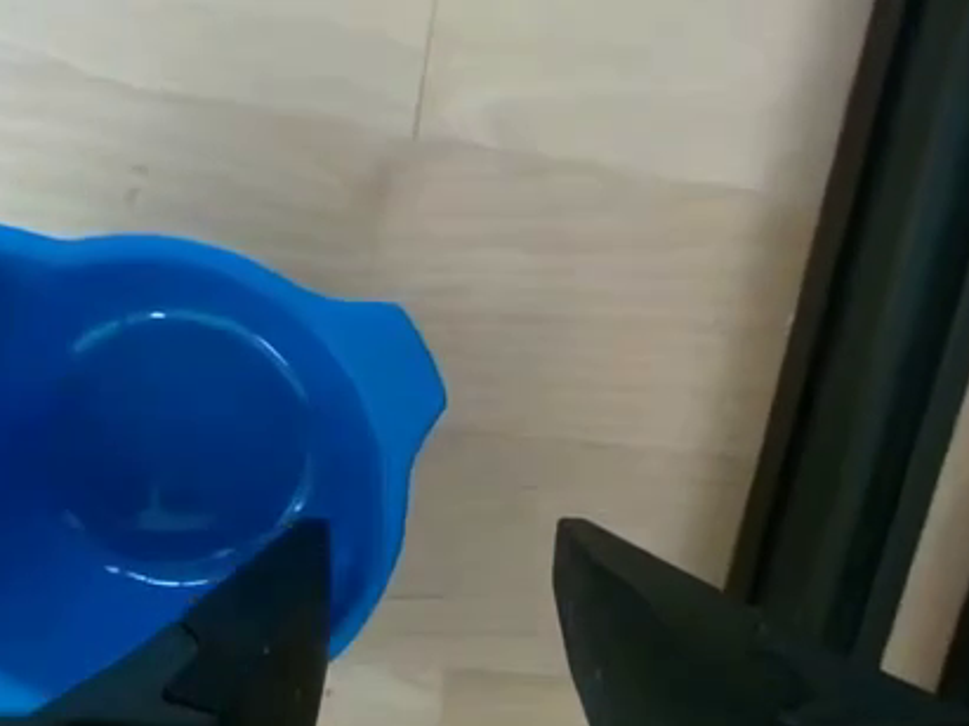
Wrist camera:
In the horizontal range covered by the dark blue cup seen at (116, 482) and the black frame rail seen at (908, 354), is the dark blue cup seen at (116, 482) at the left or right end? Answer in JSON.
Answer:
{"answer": "left"}
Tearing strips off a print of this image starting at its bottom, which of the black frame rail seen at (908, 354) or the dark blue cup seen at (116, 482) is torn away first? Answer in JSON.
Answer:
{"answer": "the dark blue cup"}
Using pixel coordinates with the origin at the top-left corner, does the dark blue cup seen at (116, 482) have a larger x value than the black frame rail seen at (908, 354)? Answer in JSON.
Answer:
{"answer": "no"}
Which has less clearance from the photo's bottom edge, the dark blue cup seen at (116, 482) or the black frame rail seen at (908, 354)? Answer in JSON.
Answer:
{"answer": "the dark blue cup"}
